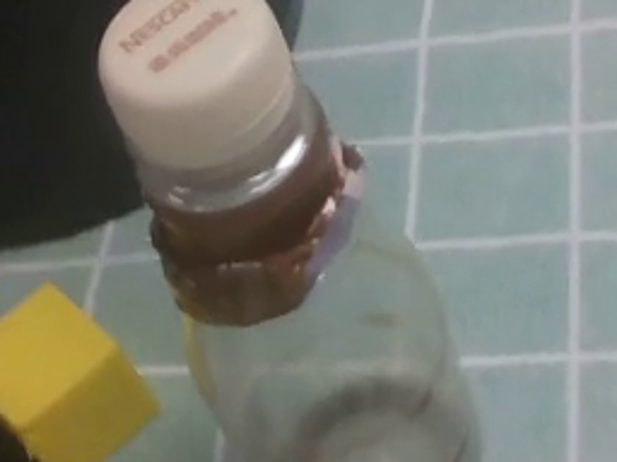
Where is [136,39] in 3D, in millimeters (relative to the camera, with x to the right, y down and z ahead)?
(-30, -34, 259)

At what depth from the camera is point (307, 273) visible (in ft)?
0.93

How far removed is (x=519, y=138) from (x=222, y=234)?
0.646 feet

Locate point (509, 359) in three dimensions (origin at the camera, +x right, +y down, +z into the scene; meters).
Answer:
(0.056, 0.036, 0.403)

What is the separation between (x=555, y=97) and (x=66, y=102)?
0.15 m

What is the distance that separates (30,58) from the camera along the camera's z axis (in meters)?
0.41

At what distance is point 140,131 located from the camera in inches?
10.13

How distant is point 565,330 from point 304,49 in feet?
0.48

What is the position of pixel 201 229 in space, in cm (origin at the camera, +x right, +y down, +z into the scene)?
(-2.0, 0.0, 27.2)

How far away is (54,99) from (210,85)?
18.2cm

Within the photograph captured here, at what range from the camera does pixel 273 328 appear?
11.49 inches

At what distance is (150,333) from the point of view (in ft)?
1.44

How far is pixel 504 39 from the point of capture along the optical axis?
0.47 metres

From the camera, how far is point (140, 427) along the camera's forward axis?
416 millimetres

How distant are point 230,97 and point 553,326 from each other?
0.595ft

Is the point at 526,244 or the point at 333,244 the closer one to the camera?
the point at 333,244

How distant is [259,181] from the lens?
266mm

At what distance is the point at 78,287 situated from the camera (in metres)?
0.46
